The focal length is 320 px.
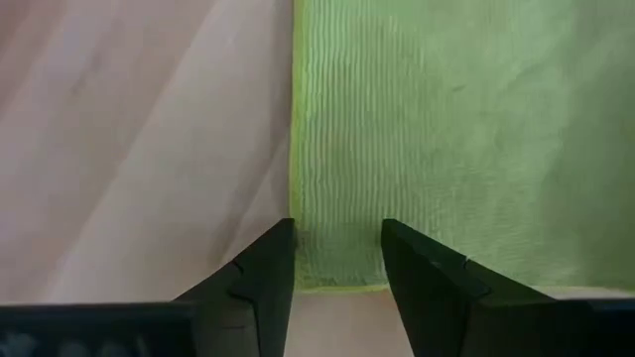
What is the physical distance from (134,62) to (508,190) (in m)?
0.15

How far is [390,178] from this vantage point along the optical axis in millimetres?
117

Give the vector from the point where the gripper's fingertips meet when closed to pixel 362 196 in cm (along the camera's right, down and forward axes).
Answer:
(0.6, -1.2, 0.6)

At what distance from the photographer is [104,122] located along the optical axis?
0.12m

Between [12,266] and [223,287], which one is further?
[12,266]

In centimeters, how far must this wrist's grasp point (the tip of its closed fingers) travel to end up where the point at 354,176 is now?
2.1

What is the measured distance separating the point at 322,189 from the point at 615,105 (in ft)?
0.40

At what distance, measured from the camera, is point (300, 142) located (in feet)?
0.38

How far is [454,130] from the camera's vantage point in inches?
4.73

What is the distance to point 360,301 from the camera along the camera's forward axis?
0.12 meters

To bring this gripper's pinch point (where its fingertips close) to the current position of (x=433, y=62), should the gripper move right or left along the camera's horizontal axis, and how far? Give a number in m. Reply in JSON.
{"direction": "right", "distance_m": 0.033}

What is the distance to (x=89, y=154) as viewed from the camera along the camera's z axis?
0.12 m

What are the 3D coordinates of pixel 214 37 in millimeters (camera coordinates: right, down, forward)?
(-39, -53, 119)

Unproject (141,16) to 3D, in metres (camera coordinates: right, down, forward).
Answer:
(-0.066, -0.061, 0.118)

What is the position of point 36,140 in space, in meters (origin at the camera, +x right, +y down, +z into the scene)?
(-0.102, -0.014, 0.115)

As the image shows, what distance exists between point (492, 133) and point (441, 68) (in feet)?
0.10

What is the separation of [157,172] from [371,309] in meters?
0.09

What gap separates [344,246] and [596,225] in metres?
0.10

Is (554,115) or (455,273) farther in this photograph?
(554,115)

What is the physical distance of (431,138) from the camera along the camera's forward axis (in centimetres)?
11.9

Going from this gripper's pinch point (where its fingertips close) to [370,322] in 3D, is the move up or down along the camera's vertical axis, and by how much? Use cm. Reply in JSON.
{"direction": "down", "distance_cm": 3.4}

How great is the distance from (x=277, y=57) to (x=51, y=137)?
0.09m

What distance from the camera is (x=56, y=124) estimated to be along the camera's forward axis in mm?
115

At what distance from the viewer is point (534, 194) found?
12.2 cm
